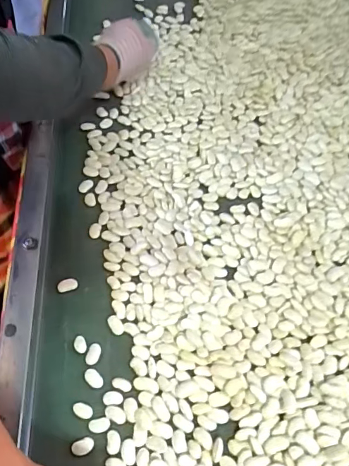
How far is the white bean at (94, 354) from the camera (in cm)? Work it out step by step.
Opposite edges: (98, 343), (88, 365)
True size ~ 2.4 cm
Size in pixels = sqrt((98 - 88)**2 + (365 - 343)**2) = 24 px
Focal length ~ 450 px
Depth = focal length * true size / size in pixels = 450 * 2.4 / 24 = 45.0 cm
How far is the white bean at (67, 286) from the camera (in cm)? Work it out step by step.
Opposite edges: (56, 288), (78, 282)
True size ~ 2.4 cm
Size in pixels = sqrt((78 - 56)**2 + (288 - 282)**2) = 23 px
Depth = focal length * true size / size in pixels = 450 * 2.4 / 23 = 47.0 cm
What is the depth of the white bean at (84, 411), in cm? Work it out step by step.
Opposite edges: (72, 411), (93, 411)
True size ~ 1.9 cm
Size in pixels = 93 - 72 = 21 px
Depth = focal length * true size / size in pixels = 450 * 1.9 / 21 = 40.7 cm
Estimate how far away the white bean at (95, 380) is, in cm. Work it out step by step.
Opposite edges: (86, 370), (101, 387)
True size ~ 2.3 cm
Size in pixels = sqrt((101 - 86)**2 + (387 - 370)**2) = 23 px
Depth = focal length * true size / size in pixels = 450 * 2.3 / 23 = 45.0 cm
